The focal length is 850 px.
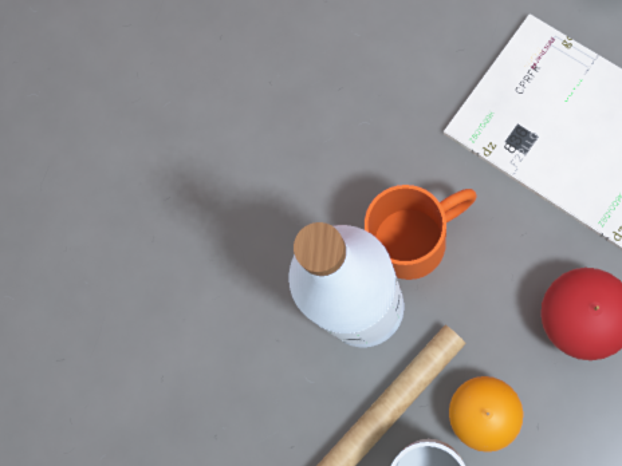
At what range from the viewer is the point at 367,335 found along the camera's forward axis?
0.688 metres

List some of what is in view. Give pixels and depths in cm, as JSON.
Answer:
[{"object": "bottle", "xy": [346, 283], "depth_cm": 56.4}]

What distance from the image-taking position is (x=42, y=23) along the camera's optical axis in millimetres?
909

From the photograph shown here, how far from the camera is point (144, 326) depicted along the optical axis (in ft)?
2.708

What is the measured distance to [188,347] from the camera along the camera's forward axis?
81.5 cm

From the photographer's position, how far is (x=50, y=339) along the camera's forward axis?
837 mm

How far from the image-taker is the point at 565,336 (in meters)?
0.707

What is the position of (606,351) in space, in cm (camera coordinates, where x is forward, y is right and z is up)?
(70.4, 24.7, -9.9)

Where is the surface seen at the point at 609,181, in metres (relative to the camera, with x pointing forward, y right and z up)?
(0.776, 0.277, 0.048)

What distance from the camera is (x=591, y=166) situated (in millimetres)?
781

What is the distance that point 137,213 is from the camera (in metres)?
0.850
